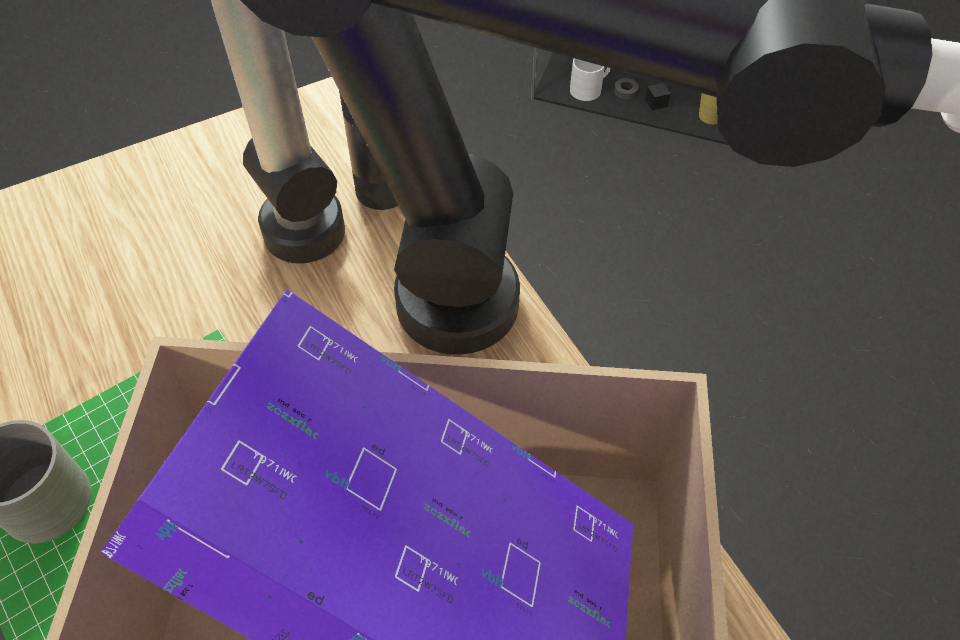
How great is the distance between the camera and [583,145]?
2.160 meters

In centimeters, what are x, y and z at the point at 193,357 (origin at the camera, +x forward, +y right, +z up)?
(63.8, -21.1, -2.8)

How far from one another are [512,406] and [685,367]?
1.197 m

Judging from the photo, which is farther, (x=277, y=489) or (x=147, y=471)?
(x=147, y=471)

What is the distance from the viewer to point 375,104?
61.2cm

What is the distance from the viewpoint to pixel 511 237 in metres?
1.988

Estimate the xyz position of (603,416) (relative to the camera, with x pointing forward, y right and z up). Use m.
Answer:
(0.663, 0.094, -0.074)

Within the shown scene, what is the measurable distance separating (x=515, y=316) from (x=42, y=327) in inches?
18.08

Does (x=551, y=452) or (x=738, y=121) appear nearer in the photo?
(x=738, y=121)

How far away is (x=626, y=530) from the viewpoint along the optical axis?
603mm

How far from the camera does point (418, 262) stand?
2.395 feet

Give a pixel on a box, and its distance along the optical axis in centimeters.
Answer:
(368, 508), 48.1 centimeters

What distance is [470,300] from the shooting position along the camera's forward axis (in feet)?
2.511

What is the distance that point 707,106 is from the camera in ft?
7.062

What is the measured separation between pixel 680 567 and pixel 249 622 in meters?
0.320

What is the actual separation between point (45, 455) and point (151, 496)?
40.0 centimetres

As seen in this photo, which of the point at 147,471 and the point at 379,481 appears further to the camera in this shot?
the point at 147,471

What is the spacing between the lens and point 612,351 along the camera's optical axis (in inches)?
71.31
